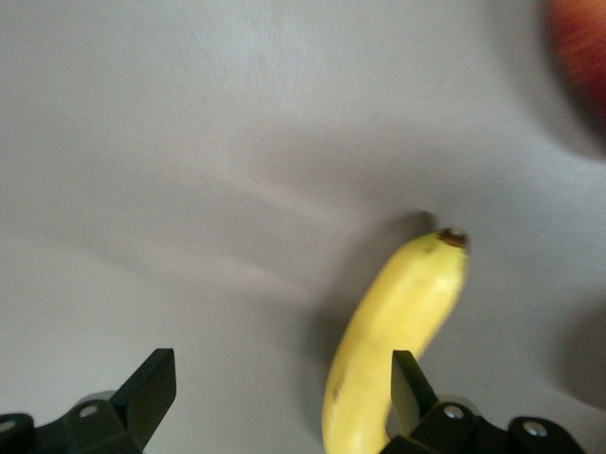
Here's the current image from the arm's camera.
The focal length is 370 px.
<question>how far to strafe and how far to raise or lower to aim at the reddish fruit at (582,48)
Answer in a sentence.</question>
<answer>The alignment correction needed for the reddish fruit at (582,48) in the tool frame is 0.114 meters to the right and 0.133 meters up.</answer>
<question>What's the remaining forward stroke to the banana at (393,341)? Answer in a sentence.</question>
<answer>Along where the gripper points, the separation between its tips and the banana at (393,341) is 0.020 meters.</answer>
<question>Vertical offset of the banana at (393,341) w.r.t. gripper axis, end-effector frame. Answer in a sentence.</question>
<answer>Relative to where the jaws point in the wrist view, the banana at (393,341) is 0.005 meters up.</answer>
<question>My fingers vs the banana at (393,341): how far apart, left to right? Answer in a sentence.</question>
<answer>The lateral move that lines the hand up with the banana at (393,341) is 0.054 meters to the right.</answer>
